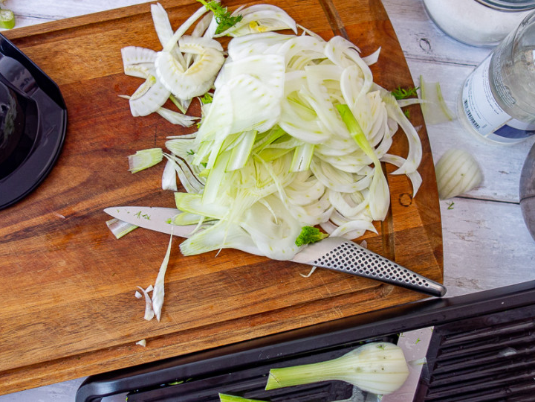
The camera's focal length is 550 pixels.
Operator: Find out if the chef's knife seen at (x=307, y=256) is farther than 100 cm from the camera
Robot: No.
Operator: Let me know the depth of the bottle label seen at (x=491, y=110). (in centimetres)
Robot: The depth is 47.9 cm.
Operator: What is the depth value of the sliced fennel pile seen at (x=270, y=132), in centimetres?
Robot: Estimated at 48.6 cm.
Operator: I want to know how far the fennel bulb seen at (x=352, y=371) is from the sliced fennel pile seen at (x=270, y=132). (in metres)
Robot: Approximately 0.212 m.
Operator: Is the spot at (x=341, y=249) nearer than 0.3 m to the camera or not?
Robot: No.
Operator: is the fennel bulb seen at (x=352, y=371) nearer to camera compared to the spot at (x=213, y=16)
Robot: Yes.
